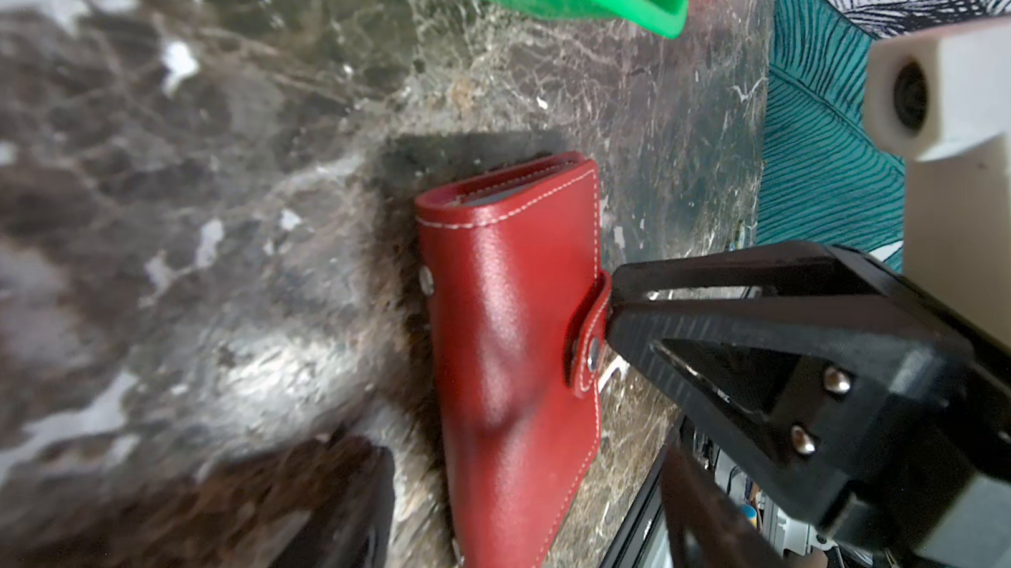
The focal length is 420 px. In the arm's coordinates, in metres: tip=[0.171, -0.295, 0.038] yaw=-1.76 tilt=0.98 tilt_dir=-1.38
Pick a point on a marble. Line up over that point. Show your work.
Marble: pixel (208, 98)
Where the gripper would land: (490, 456)
Offset right in the image ~ -0.043 m
Offset up in the image ~ 0.073 m
Image right, in the arm's axes = (cos(yaw), sin(yaw)) = (cos(-1.76), sin(-1.76)) = (-0.188, -0.982)
Image up, in the arm's axes = (-sin(yaw), cos(yaw)) = (0.982, -0.188)
Move = offset right * image right + offset up * image up = -0.043 * (-0.188, -0.982) + 0.073 * (0.982, -0.188) = (0.080, 0.029) m
Goal = tip + move = (0.171, -0.295) + (0.080, 0.029) = (0.251, -0.266) m
Distance to move = sqrt(0.080**2 + 0.029**2) = 0.085 m
Lined up already (within 0.02 m)? 0.085 >= 0.02, so no
